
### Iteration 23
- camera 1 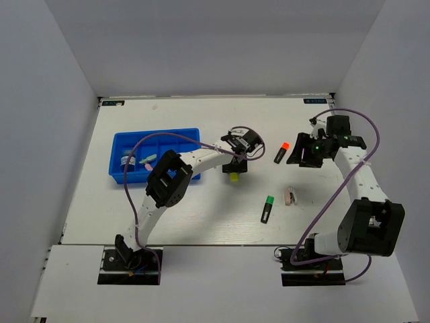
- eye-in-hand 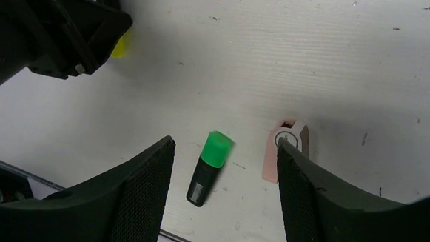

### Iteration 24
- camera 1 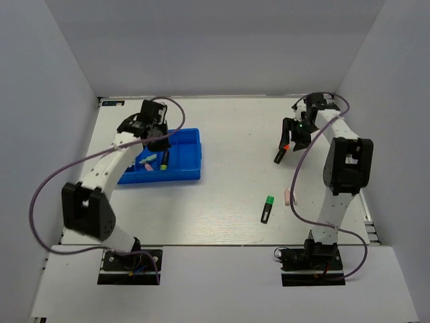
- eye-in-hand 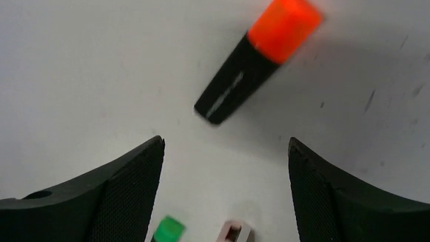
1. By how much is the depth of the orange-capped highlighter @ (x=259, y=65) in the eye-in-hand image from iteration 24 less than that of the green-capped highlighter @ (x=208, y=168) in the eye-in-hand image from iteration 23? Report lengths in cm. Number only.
14.8
